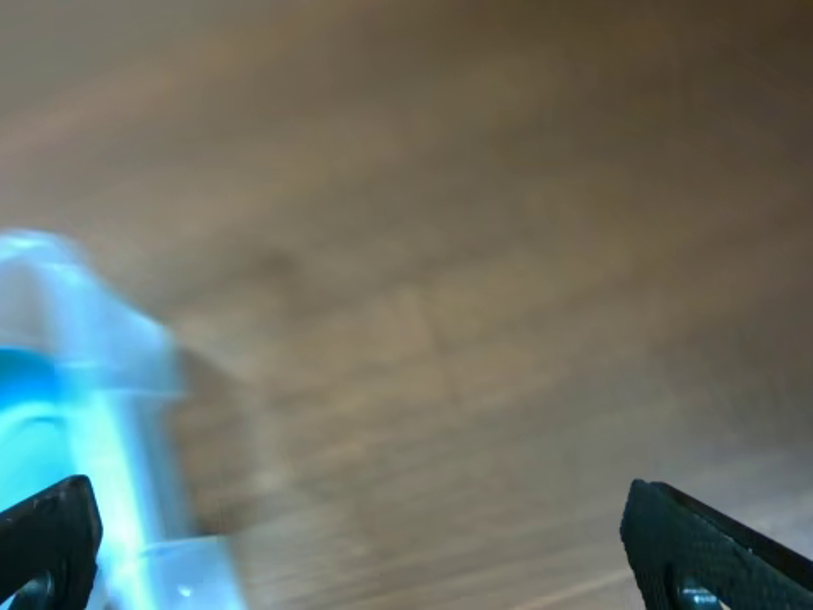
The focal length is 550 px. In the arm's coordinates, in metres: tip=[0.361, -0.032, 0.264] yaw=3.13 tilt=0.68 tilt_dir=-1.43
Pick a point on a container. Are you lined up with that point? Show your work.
Container: at (9, 378)
Going straight down, the gripper lands at: (427, 455)
Gap right in the picture: about -0.281 m
Gap up in the picture: about 0.048 m
Picture right, in the arm's axes = (cos(yaw), sin(yaw)) = (cos(3.13), sin(3.13)) = (-1.000, 0.012)
Picture up, in the arm's axes = (-sin(yaw), cos(yaw)) = (-0.012, -1.000)
Move = gap right * picture right + gap up * picture up = -0.281 * (-1.000, 0.012) + 0.048 * (-0.012, -1.000) = (0.280, -0.051) m
Target = tip + move = (0.361, -0.032) + (0.280, -0.051) = (0.641, -0.083) m
Distance to move = sqrt(0.280^2 + (-0.051)^2) = 0.285 m
Lined up (within 0.02 m)? 0.285 >= 0.02, so no
